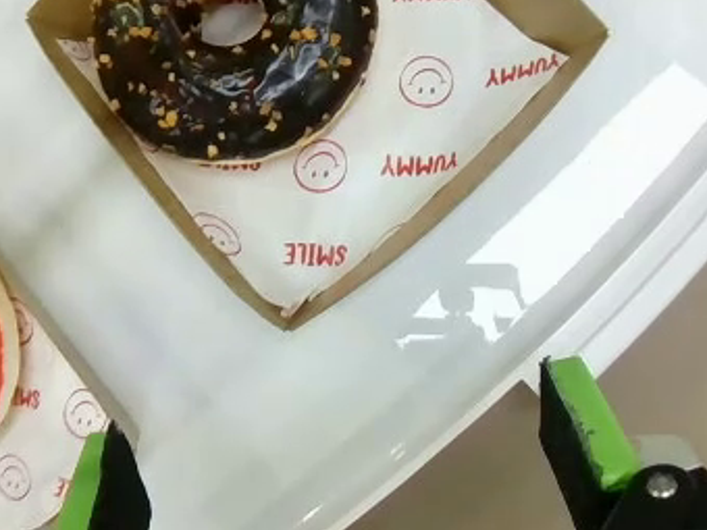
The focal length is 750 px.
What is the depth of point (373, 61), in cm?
24.4
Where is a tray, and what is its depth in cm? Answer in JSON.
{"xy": [279, 433], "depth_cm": 23.8}
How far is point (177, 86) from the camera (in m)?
0.224
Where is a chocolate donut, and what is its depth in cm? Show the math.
Pixel: (204, 100)
Endpoints: (94, 22), (375, 22)
Size in pixels = 375 - 94 = 281 px
True size ≈ 8.8 cm
Depth = focal length * true size / size in pixels = 750 * 8.8 / 281 = 23.5 cm
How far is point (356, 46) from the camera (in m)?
0.225
